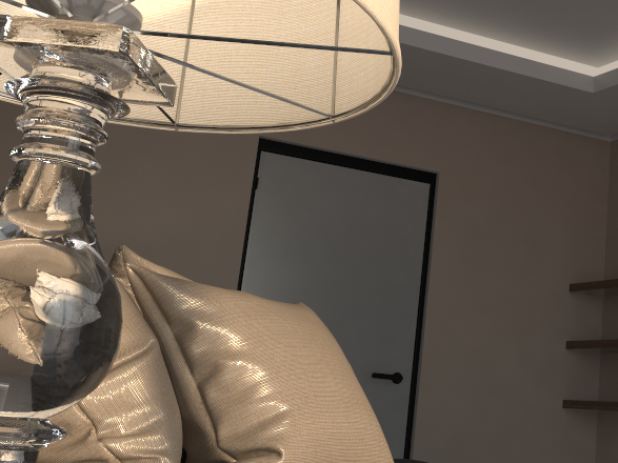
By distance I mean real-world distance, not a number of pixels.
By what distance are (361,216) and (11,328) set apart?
14.3 ft

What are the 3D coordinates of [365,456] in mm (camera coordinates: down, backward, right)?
(412, -1726, 105)

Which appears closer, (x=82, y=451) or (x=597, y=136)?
(x=82, y=451)

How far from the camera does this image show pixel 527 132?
524cm

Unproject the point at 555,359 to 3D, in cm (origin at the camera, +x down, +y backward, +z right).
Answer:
(72, -507, 137)

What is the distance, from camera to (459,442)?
485 centimetres

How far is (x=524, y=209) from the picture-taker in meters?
5.16

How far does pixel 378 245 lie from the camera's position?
4.95 m

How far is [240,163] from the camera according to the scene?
4.77 m

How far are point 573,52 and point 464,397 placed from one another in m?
1.91

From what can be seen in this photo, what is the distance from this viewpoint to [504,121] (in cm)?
521

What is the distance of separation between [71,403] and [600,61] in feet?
14.7

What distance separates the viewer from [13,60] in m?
0.69

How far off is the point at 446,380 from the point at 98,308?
4.39 metres

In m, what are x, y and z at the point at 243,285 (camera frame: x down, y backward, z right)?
(0.27, -4.73, -0.31)

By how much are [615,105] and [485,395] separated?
1.71 meters

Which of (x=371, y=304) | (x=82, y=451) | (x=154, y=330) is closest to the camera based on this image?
(x=82, y=451)

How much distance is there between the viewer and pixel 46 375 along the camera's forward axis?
0.62 metres

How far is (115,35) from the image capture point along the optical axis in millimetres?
643

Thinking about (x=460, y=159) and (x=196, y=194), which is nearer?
(x=196, y=194)

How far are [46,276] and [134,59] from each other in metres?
0.16

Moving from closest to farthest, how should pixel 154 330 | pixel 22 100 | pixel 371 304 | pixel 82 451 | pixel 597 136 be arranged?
1. pixel 22 100
2. pixel 82 451
3. pixel 154 330
4. pixel 371 304
5. pixel 597 136
